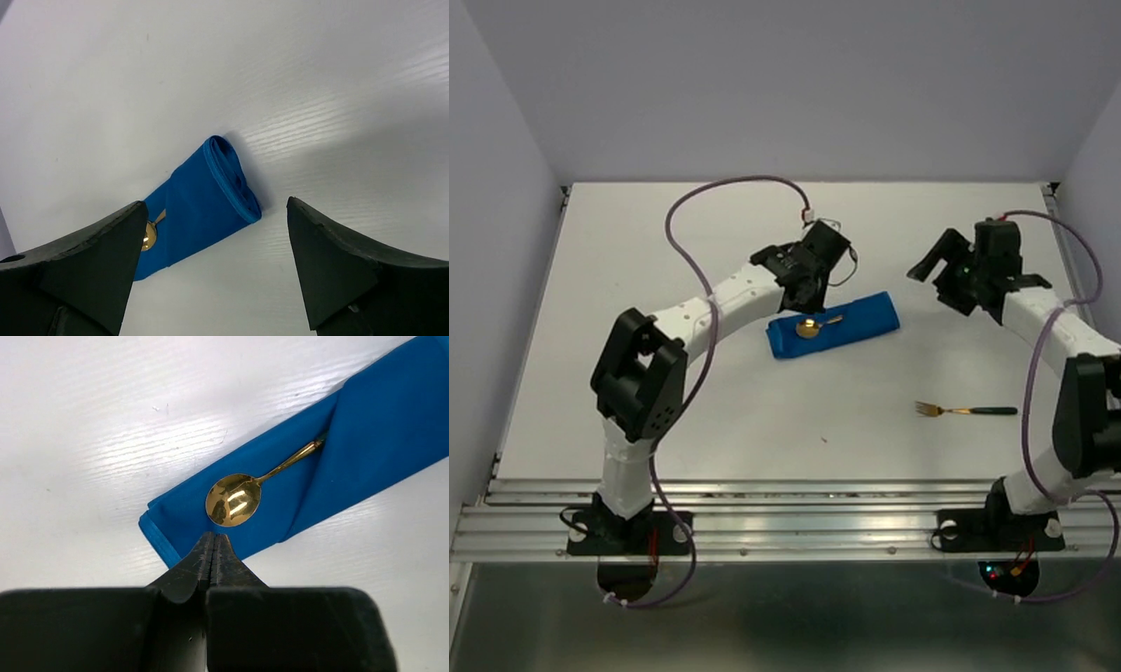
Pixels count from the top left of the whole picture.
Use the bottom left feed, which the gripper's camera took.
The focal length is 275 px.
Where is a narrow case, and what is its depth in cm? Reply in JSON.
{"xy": [365, 434], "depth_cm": 18.8}
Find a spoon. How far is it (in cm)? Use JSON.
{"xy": [235, 499], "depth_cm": 21.4}
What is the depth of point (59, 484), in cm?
23.6
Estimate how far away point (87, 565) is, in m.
0.256
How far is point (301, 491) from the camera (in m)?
0.214
